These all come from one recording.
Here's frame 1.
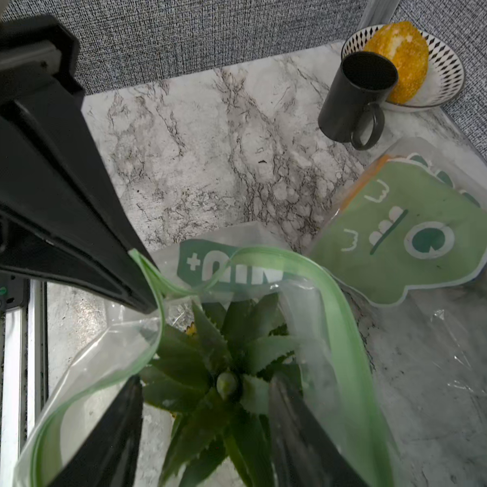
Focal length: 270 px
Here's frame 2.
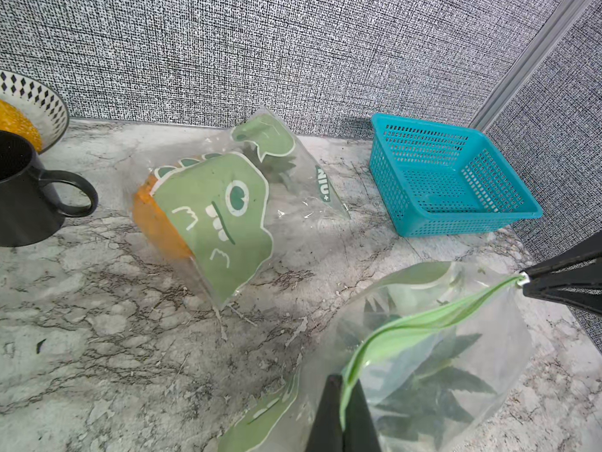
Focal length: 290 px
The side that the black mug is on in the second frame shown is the left.
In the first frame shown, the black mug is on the right.
